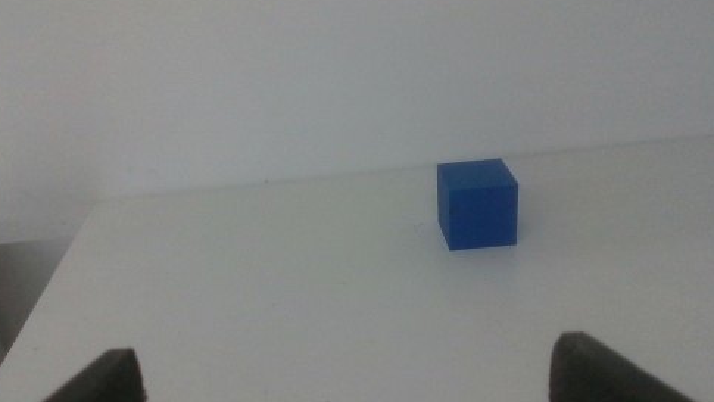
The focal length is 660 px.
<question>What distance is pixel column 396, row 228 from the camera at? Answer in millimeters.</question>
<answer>538</answer>
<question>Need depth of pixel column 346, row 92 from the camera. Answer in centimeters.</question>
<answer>60.8</answer>
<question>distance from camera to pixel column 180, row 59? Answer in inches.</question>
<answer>23.0</answer>
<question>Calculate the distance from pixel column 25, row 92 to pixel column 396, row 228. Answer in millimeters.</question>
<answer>348</answer>
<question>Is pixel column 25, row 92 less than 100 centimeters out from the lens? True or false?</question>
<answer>true</answer>
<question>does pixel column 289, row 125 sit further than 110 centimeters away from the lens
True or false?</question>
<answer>false</answer>
